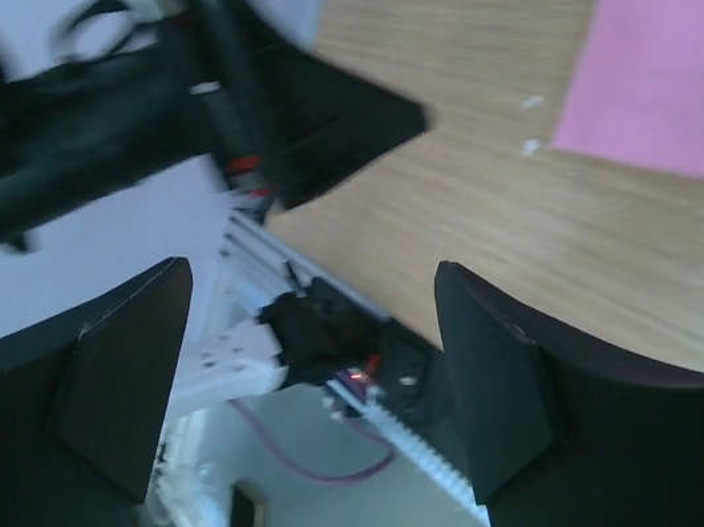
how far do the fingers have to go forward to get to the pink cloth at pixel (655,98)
242 mm
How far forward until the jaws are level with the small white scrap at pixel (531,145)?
273 mm
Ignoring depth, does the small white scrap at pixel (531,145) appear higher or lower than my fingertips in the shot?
higher
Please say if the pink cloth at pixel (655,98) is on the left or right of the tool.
right
